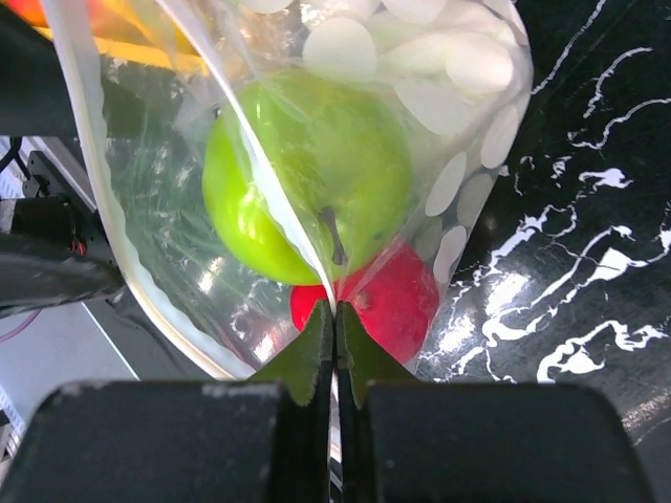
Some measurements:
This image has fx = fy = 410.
Input: What's the camera depth reading for the point at (x=100, y=355), in inches? Round it. Digits only.
Output: 20
Input: Say the depth of the point at (x=403, y=93). (in inches) Round it. Digits only.
Output: 6
Input: What distance is the point at (x=553, y=143) from the camera at, in inches? Round it. Digits only.
Output: 9
